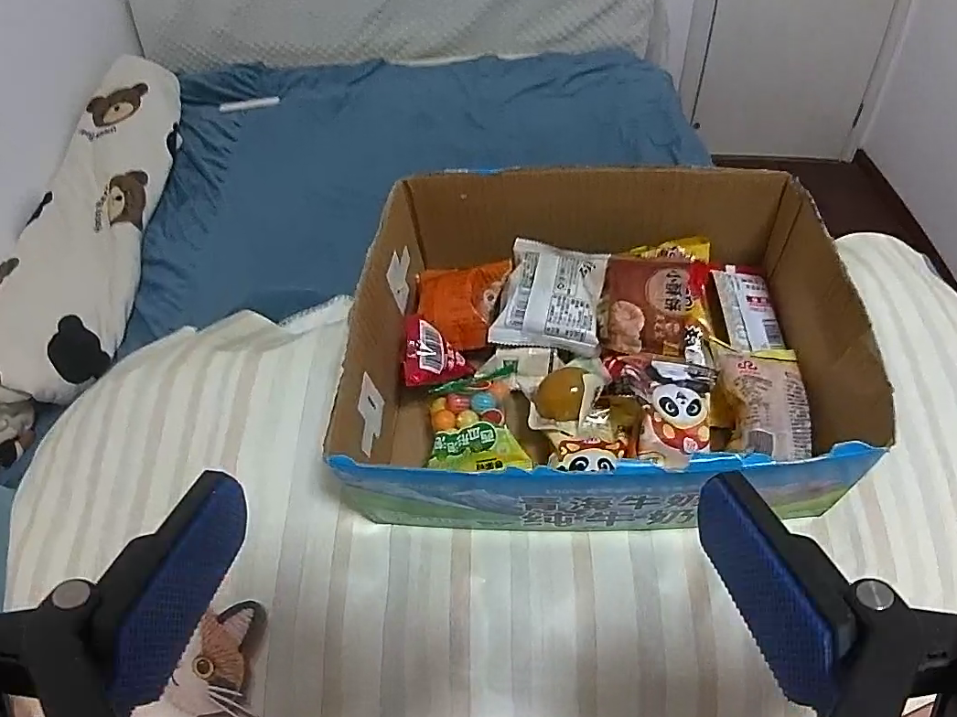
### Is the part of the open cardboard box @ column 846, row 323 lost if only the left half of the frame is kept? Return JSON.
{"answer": "yes"}

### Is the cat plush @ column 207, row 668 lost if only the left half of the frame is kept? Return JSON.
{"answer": "no"}

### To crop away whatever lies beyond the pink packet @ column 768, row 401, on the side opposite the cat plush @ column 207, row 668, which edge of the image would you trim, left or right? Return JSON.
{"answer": "right"}

